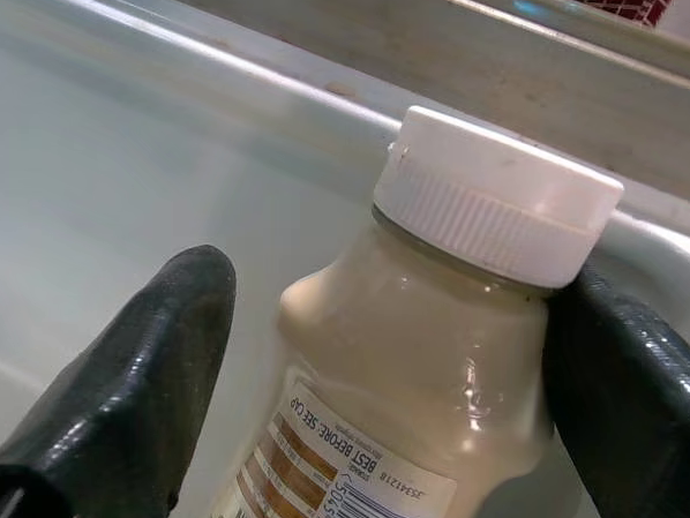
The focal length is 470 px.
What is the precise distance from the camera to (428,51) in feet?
0.393

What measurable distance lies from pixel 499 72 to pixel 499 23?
1.1 centimetres

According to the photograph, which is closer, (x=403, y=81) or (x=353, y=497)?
(x=353, y=497)

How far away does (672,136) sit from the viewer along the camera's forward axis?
0.111 metres

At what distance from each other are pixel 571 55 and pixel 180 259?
4.03 inches

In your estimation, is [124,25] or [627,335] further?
[124,25]

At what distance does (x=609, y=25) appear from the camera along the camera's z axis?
108 millimetres

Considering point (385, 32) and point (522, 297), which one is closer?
point (522, 297)

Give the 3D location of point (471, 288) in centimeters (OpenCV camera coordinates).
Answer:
(2.1, 0.5, 7.7)

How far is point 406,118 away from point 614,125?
0.063m

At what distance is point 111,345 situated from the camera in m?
0.062

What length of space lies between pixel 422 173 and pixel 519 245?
0.019 meters

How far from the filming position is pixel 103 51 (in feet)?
0.433

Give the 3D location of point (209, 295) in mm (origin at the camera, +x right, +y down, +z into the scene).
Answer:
(-24, 6, 83)

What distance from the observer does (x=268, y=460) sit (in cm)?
8.8

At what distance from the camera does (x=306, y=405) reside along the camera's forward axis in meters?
0.083

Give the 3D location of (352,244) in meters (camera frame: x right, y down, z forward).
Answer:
(0.001, -0.003, 0.090)

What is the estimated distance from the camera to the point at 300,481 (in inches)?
3.41

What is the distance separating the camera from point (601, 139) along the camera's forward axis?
0.116 meters

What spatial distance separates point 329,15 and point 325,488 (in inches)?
4.41

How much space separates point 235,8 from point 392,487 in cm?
12.2
